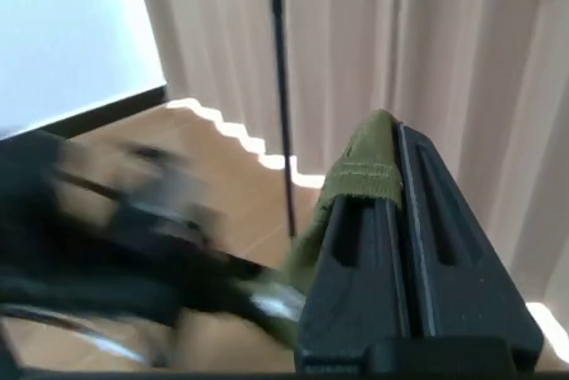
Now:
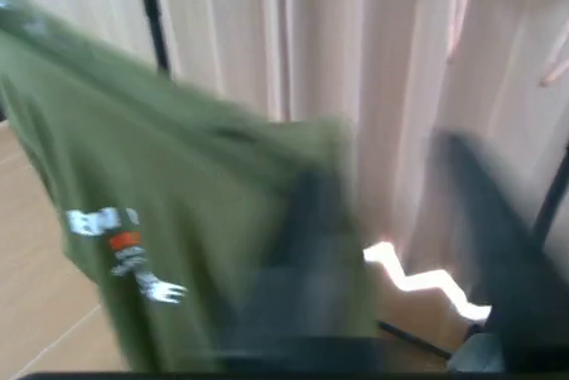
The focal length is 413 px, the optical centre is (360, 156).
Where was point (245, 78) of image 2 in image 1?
[350, 81]
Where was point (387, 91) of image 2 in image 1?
[496, 102]
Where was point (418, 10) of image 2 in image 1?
[540, 17]
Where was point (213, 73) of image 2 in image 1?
[321, 75]
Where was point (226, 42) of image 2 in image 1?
[337, 44]
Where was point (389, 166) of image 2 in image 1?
[487, 182]
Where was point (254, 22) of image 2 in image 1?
[366, 25]
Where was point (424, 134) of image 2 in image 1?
[531, 151]
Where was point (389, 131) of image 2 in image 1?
[492, 145]
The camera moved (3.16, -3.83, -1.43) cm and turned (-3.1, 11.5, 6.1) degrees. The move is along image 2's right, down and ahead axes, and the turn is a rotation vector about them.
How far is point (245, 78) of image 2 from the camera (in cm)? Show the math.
Same point in image 1: (350, 81)
Lens distortion: small
Without the rotation = (350, 81) rotated by (3.1, -11.5, -6.1) degrees = (255, 61)
Parallax in y = 61 - 78 = -17 px
Pixels from centre = 61 - 156 = -95 px
Depth = (focal length * move down - pixels from centre * move ahead) / parallax = (413 * (-3.83) - (-95) * (-1.43)) / (-17) = (-1581.79 - 135.85) / (-17) = -1717.64 / (-17) = 101.0 cm
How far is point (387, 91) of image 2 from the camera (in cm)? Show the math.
Same point in image 1: (496, 102)
Lens distortion: small
Without the rotation = (496, 102) rotated by (3.1, -11.5, -6.1) degrees = (402, 72)
Parallax in y = 72 - 91 = -19 px
Pixels from centre = 72 - 156 = -84 px
Depth = (focal length * move down - pixels from centre * move ahead) / parallax = (413 * (-3.83) - (-84) * (-1.43)) / (-19) = (-1581.79 - 120.12) / (-19) = -1701.91 / (-19) = 89.6 cm
